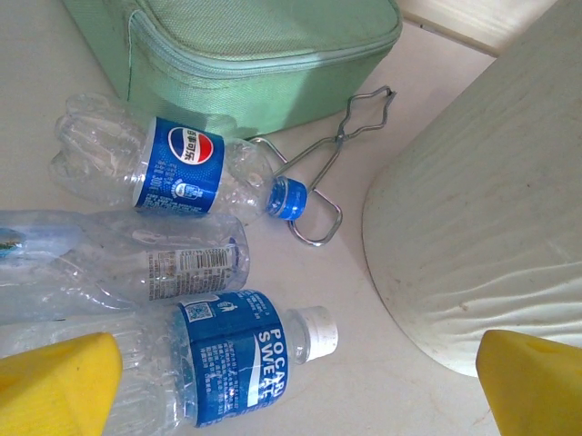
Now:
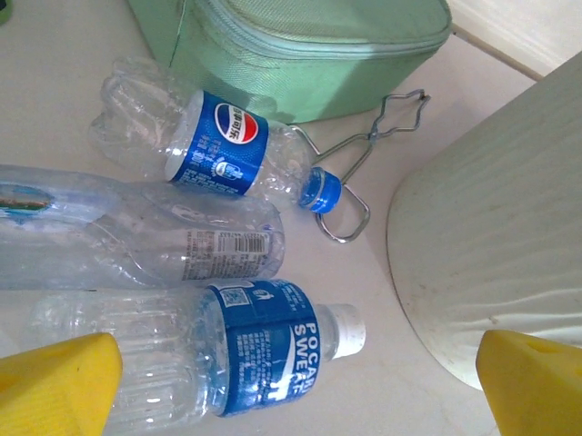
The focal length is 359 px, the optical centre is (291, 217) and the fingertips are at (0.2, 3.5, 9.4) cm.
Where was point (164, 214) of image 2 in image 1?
[124, 241]
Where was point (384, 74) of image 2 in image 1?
[340, 79]
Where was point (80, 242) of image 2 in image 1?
[45, 276]
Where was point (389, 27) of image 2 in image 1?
[336, 34]
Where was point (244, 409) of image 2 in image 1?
[216, 418]
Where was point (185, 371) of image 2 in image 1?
[152, 387]
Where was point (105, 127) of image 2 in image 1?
[63, 164]
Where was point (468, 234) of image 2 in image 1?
[432, 226]
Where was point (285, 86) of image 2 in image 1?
[239, 103]
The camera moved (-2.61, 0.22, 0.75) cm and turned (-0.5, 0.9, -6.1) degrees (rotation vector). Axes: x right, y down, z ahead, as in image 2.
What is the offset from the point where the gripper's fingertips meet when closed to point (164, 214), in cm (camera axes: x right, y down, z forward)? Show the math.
Match in image 1: (124, 241)
Lens distortion: small
Corrected for the turn = (124, 241) rotated by (0.5, -0.9, 6.1) degrees = (116, 220)
Parallax in x = 116 - 164 = -48 px
Pixels from centre = 116 - 291 = -175 px
Depth = (focal length · move right - pixels from centre · move ahead) / parallax = (359 · (-2.61) - (-175) · 0.75) / (-48) = (-936.99 - (-131.25)) / (-48) = -805.74 / (-48) = 16.8 cm
Right of the camera = (x - centre x) · depth / focal length = (164 - 291) · 16.8 / 359 = -5.9 cm
Down from the camera = (y - centre y) · depth / focal length = (214 - 217) · 16.8 / 359 = -0.1 cm
Offset = (right, down, depth) - fingertips = (-5.9, -0.1, 16.8) - (0.2, 3.5, 9.4) = (-6.1, -3.6, 7.4) cm
If I closed now, would that point be between the fingertips? no
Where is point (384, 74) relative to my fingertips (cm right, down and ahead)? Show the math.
Match in image 1: (340, 79)
Lens distortion: small
Corrected for the turn = (340, 79) rotated by (0.5, -0.9, 6.1) degrees = (349, 81)
Parallax in x = 349 - 384 = -35 px
Pixels from centre = 349 - 291 = 58 px
Depth = (focal length · move right - pixels from centre · move ahead) / parallax = (359 · (-2.61) - 58 · 0.75) / (-35) = (-936.99 - 43.5) / (-35) = -980.49 / (-35) = 28.0 cm
Right of the camera = (x - centre x) · depth / focal length = (384 - 291) · 28.0 / 359 = 7.3 cm
Down from the camera = (y - centre y) · depth / focal length = (74 - 217) · 28.0 / 359 = -11.2 cm
Offset = (right, down, depth) - fingertips = (7.3, -11.2, 28.0) - (0.2, 3.5, 9.4) = (7.1, -14.7, 18.6) cm
If I closed now, would that point be between the fingertips? no
